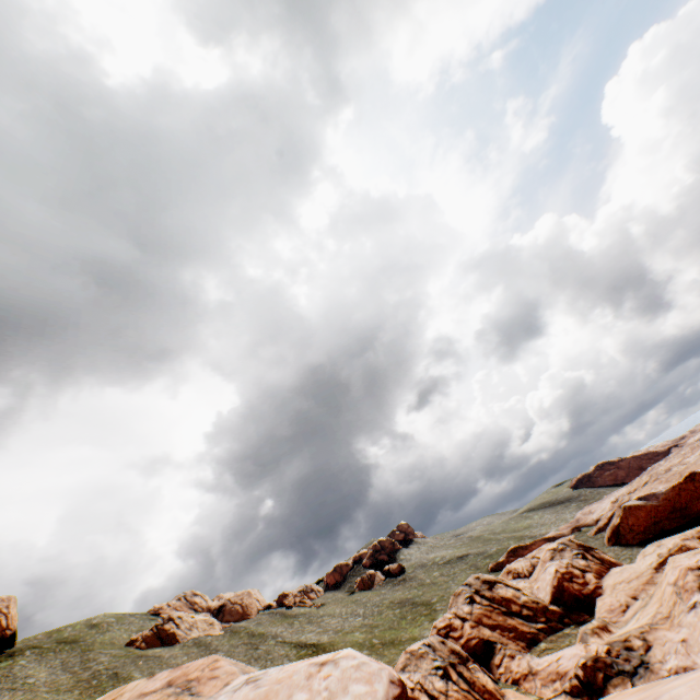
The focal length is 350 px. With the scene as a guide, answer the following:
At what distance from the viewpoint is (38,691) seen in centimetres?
5319

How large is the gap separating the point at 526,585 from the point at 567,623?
36.7 feet

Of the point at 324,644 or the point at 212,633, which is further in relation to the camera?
the point at 212,633

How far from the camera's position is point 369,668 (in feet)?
53.1

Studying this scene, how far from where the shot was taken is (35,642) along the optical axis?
7156 cm

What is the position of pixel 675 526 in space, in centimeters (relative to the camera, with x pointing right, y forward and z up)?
(5267, 5666, -2859)

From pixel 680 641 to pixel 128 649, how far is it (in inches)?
3454

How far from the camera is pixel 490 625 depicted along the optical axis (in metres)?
42.8

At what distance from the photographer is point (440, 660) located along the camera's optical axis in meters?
34.1

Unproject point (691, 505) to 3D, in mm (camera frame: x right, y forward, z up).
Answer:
(54535, 55844, -24868)

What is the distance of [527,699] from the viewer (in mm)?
32000

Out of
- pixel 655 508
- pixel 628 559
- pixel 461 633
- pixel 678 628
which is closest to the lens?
pixel 678 628

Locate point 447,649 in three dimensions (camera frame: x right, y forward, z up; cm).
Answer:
(1038, 3712, -3173)

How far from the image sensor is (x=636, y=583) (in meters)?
41.5

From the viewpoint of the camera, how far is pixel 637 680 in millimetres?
28281

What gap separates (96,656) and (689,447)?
128227 millimetres

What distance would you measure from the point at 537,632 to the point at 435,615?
21.3m

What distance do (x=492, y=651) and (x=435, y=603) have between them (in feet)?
84.3

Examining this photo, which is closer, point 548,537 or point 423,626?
point 423,626

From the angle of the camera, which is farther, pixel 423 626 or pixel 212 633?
pixel 212 633

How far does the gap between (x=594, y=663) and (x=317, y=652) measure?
1632 inches

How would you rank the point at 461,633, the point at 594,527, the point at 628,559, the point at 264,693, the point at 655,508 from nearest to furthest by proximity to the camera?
the point at 264,693 → the point at 461,633 → the point at 628,559 → the point at 655,508 → the point at 594,527

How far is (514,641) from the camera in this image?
134 ft
